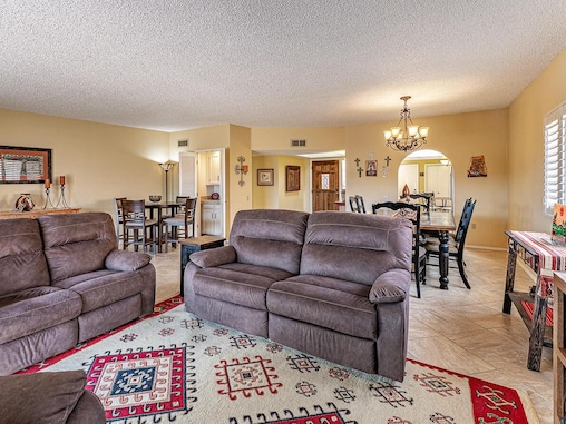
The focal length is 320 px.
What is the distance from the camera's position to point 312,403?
183cm

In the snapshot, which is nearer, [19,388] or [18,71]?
[19,388]

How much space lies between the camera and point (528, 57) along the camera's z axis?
12.1 feet

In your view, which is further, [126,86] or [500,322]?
[126,86]

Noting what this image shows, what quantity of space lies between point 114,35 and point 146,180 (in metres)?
5.11

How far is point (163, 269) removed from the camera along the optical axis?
15.7 ft

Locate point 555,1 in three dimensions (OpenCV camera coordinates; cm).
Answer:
(206, -160, 258)

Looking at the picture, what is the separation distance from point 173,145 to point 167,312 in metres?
5.74

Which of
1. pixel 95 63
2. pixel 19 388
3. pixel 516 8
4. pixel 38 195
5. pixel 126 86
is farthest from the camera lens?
pixel 38 195

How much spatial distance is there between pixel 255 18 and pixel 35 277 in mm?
2784

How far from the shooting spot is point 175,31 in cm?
279

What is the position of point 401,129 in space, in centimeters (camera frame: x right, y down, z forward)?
(245, -171, 688)

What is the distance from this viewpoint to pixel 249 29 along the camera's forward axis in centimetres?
280

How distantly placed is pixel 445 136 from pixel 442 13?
4.39m

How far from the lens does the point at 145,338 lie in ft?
8.37

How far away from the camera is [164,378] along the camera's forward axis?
2.03 metres

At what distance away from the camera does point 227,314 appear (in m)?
2.69

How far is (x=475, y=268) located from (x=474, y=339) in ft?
8.54

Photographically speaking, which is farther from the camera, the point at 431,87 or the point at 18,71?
the point at 431,87

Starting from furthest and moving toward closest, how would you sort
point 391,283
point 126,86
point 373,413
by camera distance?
point 126,86 → point 391,283 → point 373,413

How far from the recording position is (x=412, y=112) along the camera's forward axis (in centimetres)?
631

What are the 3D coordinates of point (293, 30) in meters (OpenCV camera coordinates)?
(0.09, -1.58, 2.84)

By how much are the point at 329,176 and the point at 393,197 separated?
420cm
